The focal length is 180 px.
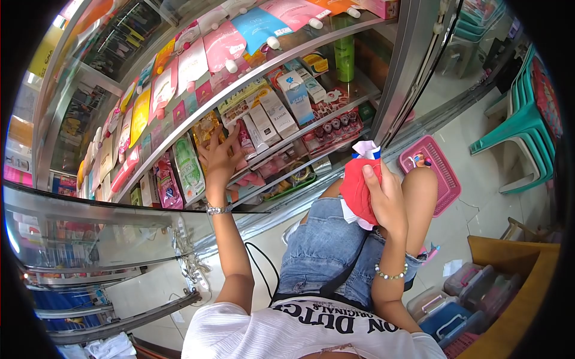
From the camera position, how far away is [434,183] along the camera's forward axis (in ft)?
0.92

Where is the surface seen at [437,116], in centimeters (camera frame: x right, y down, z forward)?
(77.0, -33.7, 65.9)

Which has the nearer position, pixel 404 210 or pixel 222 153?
pixel 404 210

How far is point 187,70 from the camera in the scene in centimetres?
20.9

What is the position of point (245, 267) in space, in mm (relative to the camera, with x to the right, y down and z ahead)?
(-90, 182, 358)

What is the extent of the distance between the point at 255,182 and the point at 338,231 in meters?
0.31

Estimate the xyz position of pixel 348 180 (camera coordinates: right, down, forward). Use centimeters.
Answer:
(8.7, -0.2, 25.2)

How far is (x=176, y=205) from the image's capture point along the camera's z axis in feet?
1.43

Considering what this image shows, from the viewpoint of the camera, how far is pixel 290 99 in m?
0.28

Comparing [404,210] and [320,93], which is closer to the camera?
[404,210]

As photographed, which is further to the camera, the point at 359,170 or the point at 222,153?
the point at 222,153

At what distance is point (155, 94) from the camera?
23.2cm

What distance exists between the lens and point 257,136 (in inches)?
15.13

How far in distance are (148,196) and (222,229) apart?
314mm

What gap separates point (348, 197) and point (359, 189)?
2.0 cm

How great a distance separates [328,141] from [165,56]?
0.46 meters

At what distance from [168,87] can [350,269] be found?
18.63 inches

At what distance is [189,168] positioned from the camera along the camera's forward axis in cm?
42.1

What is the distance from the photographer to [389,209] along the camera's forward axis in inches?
9.04

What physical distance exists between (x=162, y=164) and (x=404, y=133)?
3.145 feet

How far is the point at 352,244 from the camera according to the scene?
38.1 centimetres
